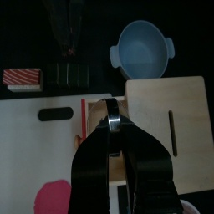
Seen from the camera, the board @ (x=25, y=150) lies further off than the box @ (x=163, y=117) by about 0.061 m.
Comparing the bowl @ (x=141, y=50) and point (x=150, y=174), the smaller distance from the camera belongs to point (x=150, y=174).
The direct distance between the board @ (x=25, y=150) and the box @ (x=163, y=117) works out to 0.299 m.
In camera coordinates, point (x=165, y=139) has a depth of 0.229 m.
In this image, the depth of point (x=11, y=10) is roughly 0.344 m.
The z-distance from the camera to point (x=95, y=71) is 0.343 m.
The extra depth of point (x=165, y=41) over point (x=100, y=166) is 0.261 m.
